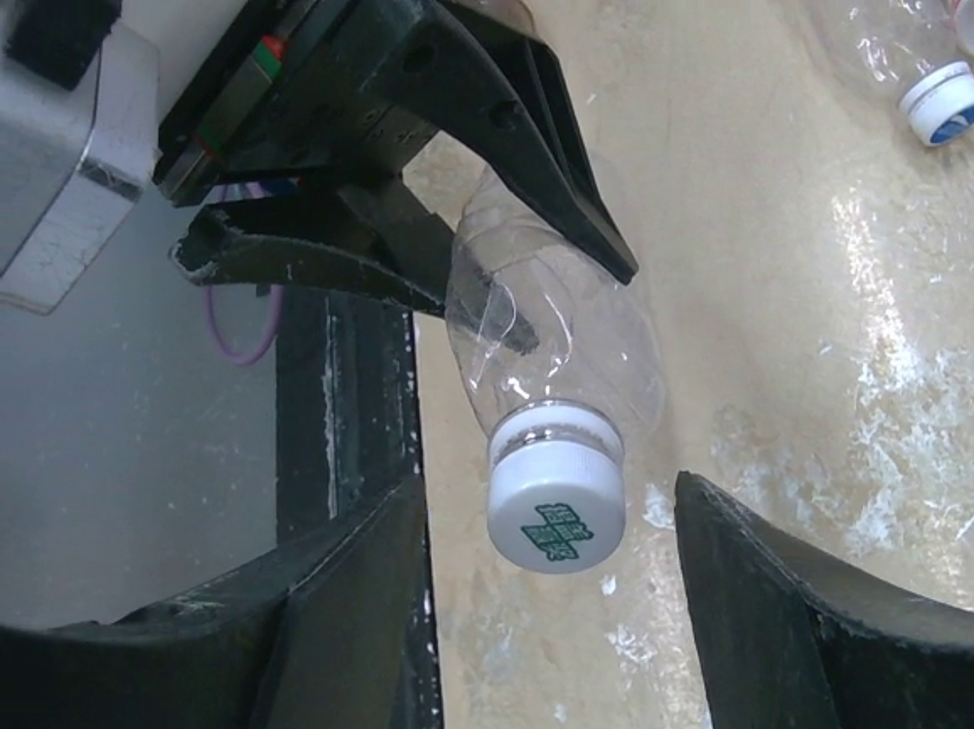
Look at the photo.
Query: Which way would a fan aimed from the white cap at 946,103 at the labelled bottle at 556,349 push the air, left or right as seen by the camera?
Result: left
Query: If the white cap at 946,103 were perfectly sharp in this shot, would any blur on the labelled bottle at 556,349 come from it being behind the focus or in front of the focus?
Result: in front of the focus
